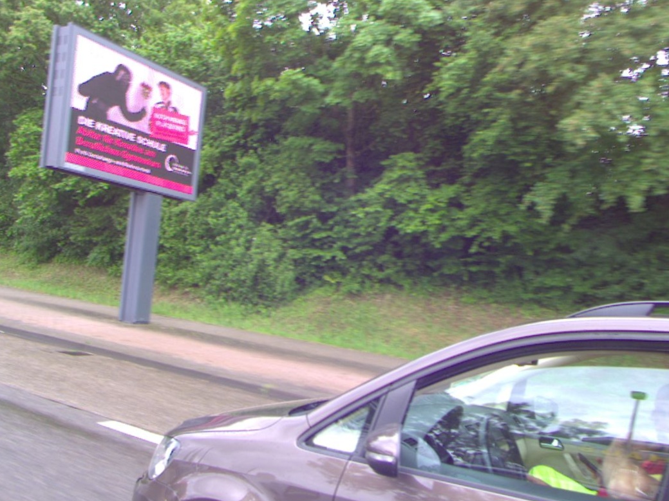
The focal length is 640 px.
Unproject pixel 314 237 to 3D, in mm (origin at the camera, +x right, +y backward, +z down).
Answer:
(-575, -18589, -354)

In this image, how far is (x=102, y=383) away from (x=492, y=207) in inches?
377

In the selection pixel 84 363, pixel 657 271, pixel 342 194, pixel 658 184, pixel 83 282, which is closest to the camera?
pixel 84 363

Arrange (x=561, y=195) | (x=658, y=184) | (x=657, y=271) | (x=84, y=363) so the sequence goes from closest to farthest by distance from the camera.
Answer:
(x=84, y=363) < (x=658, y=184) < (x=561, y=195) < (x=657, y=271)

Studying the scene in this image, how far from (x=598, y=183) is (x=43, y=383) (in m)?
10.9

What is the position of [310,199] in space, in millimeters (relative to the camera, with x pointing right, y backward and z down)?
(-660, -17960, -1360)

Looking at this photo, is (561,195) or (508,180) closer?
(561,195)

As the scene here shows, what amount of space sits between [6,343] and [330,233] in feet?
31.8

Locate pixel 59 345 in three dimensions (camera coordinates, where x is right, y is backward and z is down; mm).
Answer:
(-4906, -11324, 1646)

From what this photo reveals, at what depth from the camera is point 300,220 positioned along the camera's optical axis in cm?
1807

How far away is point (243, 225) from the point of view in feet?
64.8

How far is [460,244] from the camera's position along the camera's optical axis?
54.9ft

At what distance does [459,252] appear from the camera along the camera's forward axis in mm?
19176

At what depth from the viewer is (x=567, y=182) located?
13.2 metres

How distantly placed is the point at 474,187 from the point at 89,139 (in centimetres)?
880

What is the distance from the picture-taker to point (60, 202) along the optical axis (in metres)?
24.3

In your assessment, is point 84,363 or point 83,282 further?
point 83,282

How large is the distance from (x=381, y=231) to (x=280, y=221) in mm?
4980

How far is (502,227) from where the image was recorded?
14.8 meters

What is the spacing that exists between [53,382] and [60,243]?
58.7 ft

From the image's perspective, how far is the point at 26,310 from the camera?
15.3 metres

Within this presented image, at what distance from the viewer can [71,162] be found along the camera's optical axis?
1307 cm

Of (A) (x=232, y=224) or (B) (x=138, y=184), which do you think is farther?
(A) (x=232, y=224)
